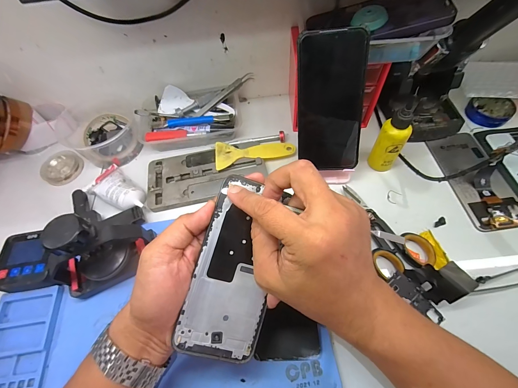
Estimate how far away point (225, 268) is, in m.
0.236
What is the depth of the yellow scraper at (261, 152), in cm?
40.9
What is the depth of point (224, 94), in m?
0.444
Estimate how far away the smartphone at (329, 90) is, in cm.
31.9
